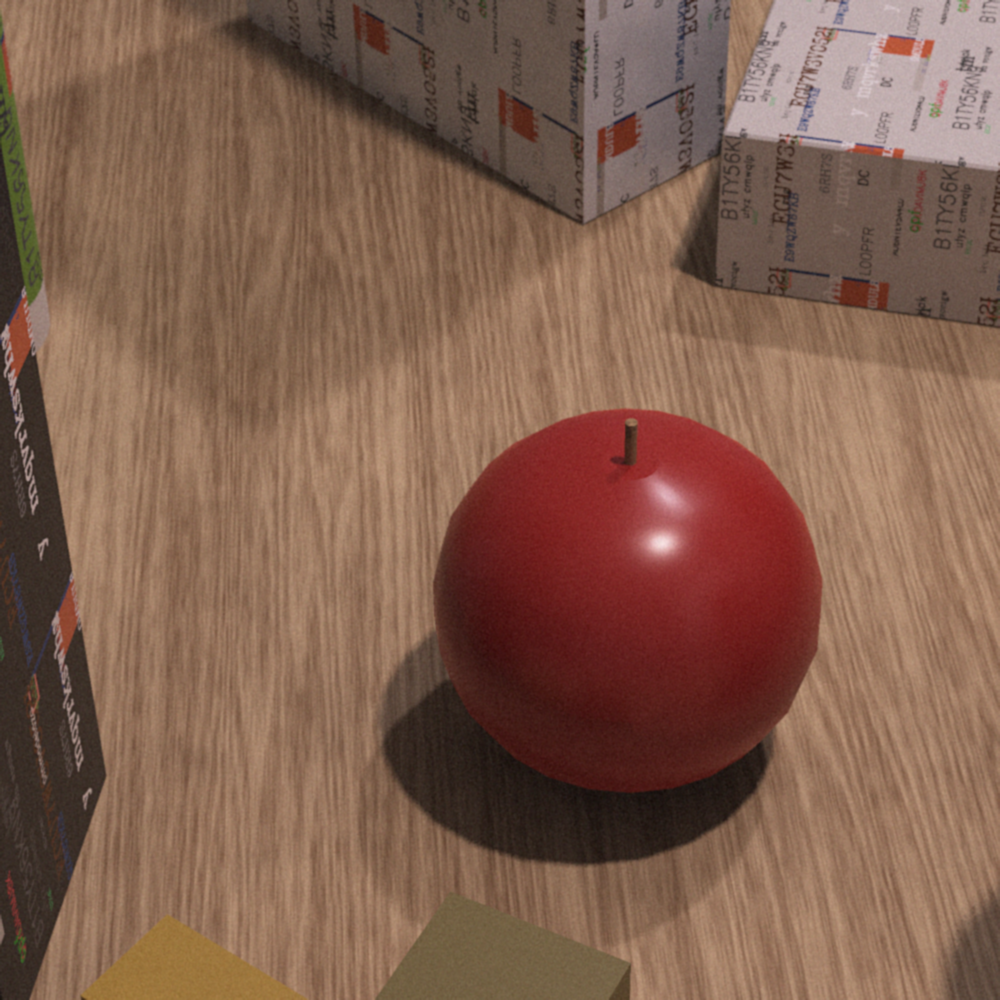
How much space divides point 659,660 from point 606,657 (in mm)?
10

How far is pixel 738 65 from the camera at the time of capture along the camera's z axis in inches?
30.59

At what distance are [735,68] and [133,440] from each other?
0.243m

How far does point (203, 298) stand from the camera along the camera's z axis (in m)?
0.688

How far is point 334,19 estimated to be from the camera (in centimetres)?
76.3

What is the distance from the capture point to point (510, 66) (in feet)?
2.311

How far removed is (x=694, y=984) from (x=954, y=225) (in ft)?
0.781

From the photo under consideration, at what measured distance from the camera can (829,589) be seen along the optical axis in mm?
595

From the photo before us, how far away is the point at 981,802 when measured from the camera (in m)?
0.543

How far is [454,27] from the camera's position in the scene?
0.717 meters

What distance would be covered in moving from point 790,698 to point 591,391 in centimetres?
15.2

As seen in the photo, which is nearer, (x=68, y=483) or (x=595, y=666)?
(x=595, y=666)

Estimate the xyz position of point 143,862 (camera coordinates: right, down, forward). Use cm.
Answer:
(-7.5, 7.6, 53.4)

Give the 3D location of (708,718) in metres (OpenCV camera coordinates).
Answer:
(0.042, 0.044, 0.507)

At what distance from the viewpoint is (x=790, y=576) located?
51.3 cm

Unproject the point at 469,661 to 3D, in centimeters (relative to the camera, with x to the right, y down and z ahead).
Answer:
(-0.6, 3.3, 51.7)

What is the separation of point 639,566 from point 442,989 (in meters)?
0.093

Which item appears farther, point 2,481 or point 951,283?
point 951,283

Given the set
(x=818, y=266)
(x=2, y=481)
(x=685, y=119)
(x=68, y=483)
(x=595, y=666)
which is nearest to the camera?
(x=2, y=481)

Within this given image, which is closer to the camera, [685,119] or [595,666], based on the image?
[595,666]

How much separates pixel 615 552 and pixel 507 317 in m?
0.190

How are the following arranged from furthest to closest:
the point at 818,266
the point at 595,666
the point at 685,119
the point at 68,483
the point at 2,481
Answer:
1. the point at 685,119
2. the point at 818,266
3. the point at 68,483
4. the point at 595,666
5. the point at 2,481

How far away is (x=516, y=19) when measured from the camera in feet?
2.272
